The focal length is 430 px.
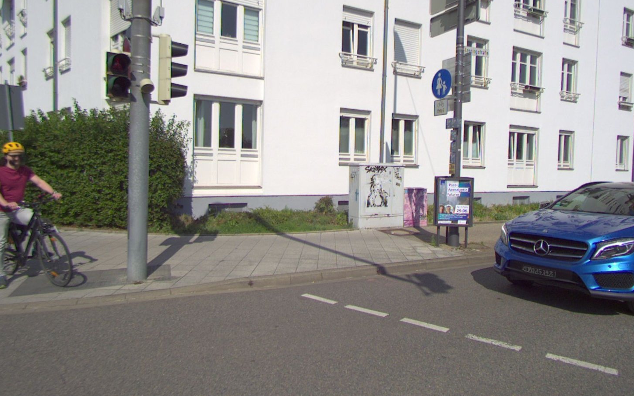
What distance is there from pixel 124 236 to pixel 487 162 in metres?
12.2

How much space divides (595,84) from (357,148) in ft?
40.2

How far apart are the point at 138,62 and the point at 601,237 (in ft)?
19.2

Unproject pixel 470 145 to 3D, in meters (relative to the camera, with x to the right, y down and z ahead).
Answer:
(5.41, -1.79, 15.28)

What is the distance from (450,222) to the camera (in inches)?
332

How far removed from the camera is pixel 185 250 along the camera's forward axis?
24.8 feet

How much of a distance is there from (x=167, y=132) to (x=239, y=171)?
2075mm

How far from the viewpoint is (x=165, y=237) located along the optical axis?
861cm

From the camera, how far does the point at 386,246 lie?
8.31 m

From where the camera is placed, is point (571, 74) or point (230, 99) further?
point (571, 74)

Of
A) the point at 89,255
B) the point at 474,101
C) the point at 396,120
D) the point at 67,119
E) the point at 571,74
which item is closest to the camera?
the point at 89,255

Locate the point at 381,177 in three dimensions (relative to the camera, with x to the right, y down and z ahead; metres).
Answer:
(1.54, -0.47, 10.33)

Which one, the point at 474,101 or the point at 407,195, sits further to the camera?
the point at 474,101

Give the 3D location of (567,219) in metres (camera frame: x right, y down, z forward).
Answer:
(3.04, 0.25, 5.31)

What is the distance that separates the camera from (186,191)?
34.4 feet

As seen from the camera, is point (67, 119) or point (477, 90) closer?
point (67, 119)

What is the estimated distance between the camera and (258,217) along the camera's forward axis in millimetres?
9848

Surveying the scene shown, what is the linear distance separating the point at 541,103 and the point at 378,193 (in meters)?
10.4

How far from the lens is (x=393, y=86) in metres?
13.2

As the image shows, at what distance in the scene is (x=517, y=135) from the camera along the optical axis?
18171 millimetres

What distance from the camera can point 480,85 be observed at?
15.0m

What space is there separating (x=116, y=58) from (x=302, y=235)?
16.4 feet

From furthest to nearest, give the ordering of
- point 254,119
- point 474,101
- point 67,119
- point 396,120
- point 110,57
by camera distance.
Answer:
point 474,101 > point 396,120 > point 254,119 > point 67,119 > point 110,57
